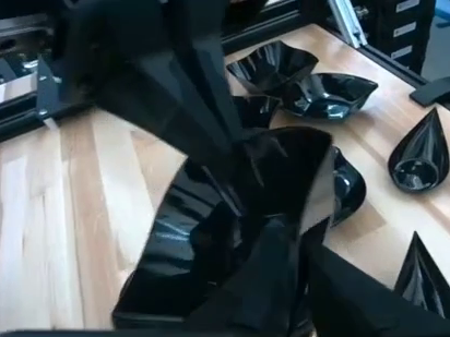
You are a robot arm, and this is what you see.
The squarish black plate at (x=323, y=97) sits 0.386 metres from the camera.
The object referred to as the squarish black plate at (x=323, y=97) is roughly 0.093 metres long.
